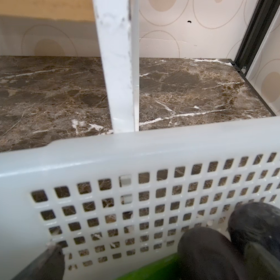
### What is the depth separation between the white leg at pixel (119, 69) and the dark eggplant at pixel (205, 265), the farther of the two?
1.1 in

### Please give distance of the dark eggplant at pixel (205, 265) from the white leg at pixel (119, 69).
4.3 in

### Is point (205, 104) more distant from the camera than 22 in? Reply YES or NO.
NO

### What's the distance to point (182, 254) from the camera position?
4.6 in

